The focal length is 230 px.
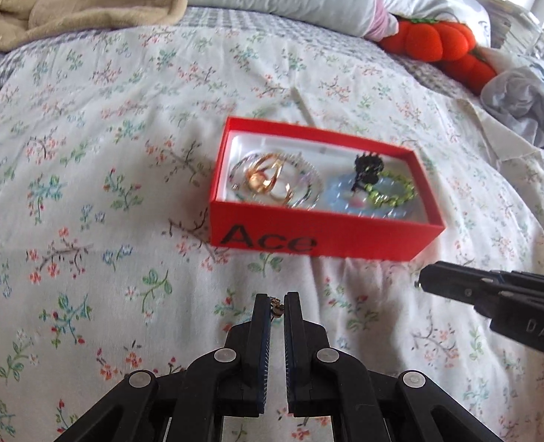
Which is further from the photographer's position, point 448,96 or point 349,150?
point 448,96

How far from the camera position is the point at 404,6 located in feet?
1.949

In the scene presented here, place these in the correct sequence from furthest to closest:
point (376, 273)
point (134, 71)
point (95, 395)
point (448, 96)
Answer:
1. point (448, 96)
2. point (134, 71)
3. point (376, 273)
4. point (95, 395)

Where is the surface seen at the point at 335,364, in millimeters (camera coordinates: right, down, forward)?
(19, 43, 73)

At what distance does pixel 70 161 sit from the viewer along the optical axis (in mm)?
213

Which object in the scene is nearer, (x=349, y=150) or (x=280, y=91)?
(x=349, y=150)

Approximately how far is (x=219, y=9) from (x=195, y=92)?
16.62 inches

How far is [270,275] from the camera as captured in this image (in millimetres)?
203

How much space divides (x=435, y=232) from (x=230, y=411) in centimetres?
19.6

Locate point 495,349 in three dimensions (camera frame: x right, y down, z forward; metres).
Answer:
(0.225, 0.129, 0.184)

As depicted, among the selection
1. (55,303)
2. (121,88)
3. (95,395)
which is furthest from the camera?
(121,88)

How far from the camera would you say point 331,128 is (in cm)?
32.2

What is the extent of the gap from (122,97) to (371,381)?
39.0 centimetres

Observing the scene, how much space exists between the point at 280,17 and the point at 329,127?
531mm

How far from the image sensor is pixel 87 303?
151 millimetres

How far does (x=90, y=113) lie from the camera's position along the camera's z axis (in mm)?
261

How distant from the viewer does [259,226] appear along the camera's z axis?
0.186 metres

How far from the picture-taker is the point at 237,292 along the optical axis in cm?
18.9

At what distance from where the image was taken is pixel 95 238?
18.0 centimetres

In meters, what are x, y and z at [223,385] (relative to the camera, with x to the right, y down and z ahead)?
(-0.014, 0.048, 0.069)

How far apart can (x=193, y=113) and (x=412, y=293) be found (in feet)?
0.989

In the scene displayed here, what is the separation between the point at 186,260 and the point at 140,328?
0.060 metres

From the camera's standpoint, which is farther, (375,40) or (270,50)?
(375,40)
